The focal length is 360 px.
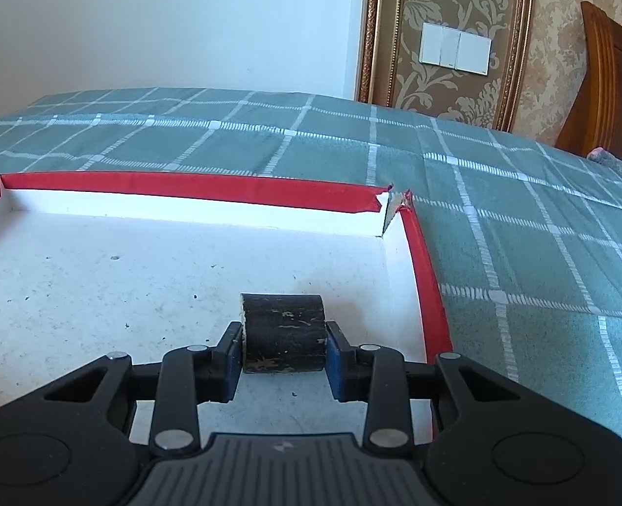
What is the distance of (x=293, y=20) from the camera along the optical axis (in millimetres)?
668

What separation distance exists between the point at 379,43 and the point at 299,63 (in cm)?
18.7

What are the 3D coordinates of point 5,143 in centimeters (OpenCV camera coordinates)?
(-42.0, -15.1, 35.8)

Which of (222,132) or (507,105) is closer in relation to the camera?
(222,132)

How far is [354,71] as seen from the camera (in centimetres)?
68.8

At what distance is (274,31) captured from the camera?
2.229 ft

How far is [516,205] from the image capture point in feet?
1.022

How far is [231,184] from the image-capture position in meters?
0.230

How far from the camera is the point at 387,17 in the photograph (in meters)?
0.604

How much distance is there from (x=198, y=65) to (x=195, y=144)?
0.476m

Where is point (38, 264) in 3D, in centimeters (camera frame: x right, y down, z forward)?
(-17.7, 0.9, 19.1)

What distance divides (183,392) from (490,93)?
0.890m

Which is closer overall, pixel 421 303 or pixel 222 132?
pixel 421 303

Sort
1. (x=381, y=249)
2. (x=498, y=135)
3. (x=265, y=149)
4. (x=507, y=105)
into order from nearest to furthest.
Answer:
(x=381, y=249), (x=265, y=149), (x=498, y=135), (x=507, y=105)

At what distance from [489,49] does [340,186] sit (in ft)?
2.320

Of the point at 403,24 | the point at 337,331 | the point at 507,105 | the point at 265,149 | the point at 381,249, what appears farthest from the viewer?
the point at 507,105

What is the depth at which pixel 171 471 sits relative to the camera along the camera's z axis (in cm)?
4.6

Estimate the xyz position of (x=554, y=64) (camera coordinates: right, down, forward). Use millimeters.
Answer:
(667, -494, 726)

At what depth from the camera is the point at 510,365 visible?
17.1 cm

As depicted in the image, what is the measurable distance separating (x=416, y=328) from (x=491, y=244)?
0.132 m

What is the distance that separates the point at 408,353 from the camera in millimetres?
168

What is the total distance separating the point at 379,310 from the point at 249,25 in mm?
715

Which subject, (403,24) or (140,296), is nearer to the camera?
(140,296)
